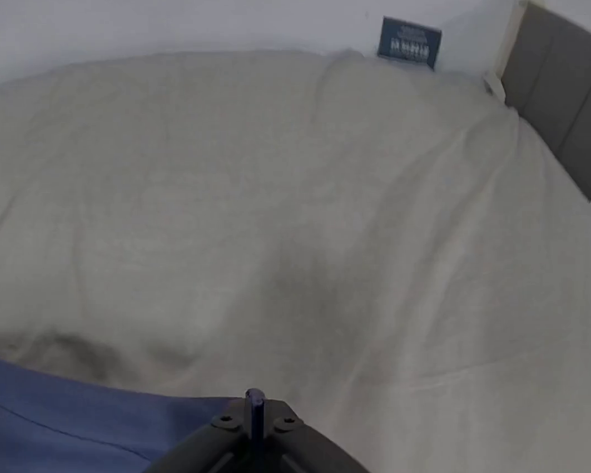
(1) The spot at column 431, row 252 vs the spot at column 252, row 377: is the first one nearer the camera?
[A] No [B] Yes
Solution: [A]
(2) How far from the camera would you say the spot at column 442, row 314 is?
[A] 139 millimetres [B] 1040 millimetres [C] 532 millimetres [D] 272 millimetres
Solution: [D]
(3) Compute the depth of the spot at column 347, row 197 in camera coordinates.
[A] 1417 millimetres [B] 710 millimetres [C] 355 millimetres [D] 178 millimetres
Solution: [C]
